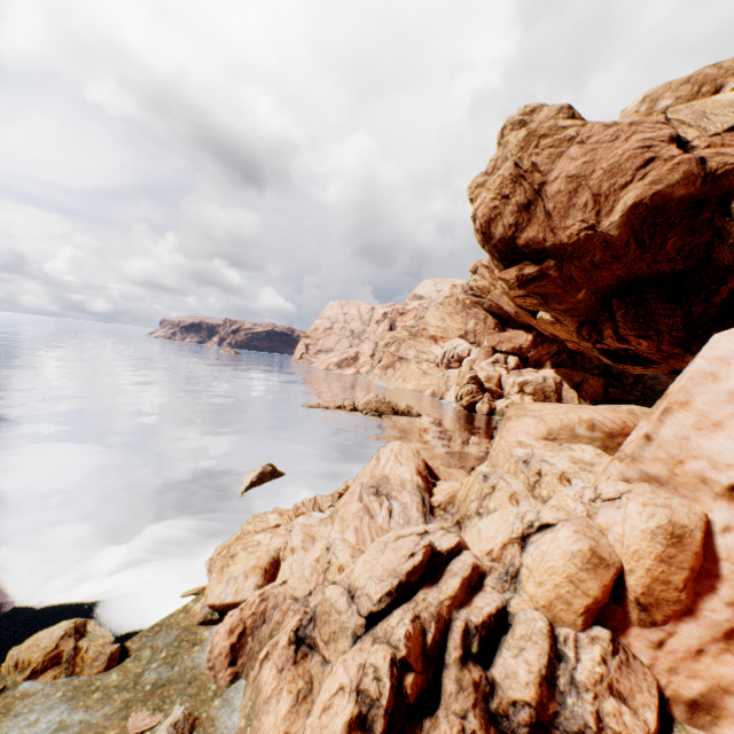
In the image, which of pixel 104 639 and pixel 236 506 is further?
pixel 236 506

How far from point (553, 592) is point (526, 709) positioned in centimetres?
186

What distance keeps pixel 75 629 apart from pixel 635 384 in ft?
283

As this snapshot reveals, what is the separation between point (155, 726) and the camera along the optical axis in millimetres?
7629

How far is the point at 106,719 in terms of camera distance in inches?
310

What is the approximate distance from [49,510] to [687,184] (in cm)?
4434

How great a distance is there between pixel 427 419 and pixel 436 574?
45.7m

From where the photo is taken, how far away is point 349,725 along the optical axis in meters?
5.55

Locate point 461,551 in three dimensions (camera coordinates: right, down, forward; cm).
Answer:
(214, 417, 830)

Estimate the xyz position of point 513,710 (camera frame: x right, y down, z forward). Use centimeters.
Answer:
(242, 569, 607)

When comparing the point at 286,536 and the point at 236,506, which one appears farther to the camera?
the point at 236,506

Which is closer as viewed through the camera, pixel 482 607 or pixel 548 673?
pixel 548 673

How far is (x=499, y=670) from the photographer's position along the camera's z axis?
6.36m

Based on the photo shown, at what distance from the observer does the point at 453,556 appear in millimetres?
8094

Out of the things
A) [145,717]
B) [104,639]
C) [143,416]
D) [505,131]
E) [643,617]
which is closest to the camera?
[643,617]

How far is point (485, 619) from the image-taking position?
271 inches

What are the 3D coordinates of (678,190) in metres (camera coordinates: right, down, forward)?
(23.21, -13.12, 27.36)

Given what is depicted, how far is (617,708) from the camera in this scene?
5887mm

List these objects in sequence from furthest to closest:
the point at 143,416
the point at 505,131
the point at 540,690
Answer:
the point at 505,131
the point at 143,416
the point at 540,690

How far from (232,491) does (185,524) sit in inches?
165

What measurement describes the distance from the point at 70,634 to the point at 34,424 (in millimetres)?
26212

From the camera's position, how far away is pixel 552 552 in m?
7.25

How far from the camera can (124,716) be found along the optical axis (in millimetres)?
7934
